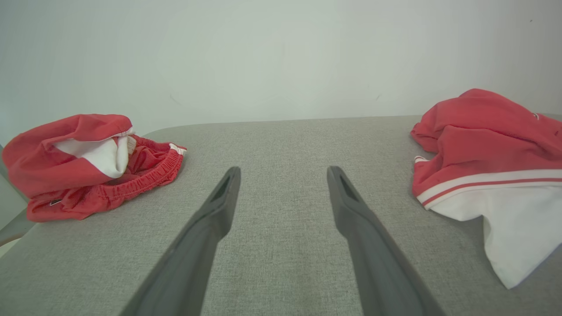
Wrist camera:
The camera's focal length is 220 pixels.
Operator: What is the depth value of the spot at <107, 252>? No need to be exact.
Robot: The spot at <107, 252> sits about 22 centimeters away.
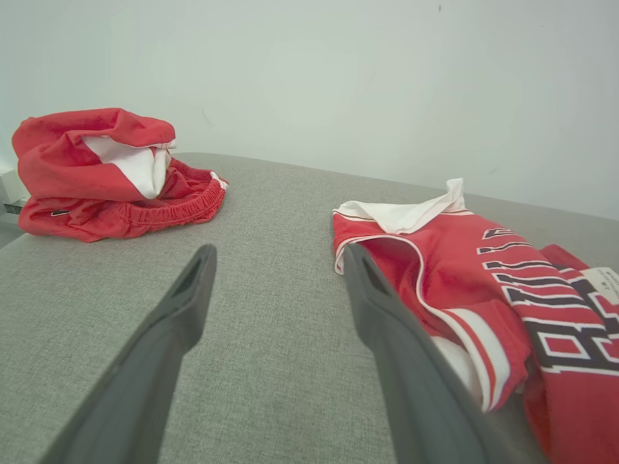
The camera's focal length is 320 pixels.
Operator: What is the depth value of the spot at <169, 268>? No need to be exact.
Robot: The spot at <169, 268> sits about 26 centimeters away.
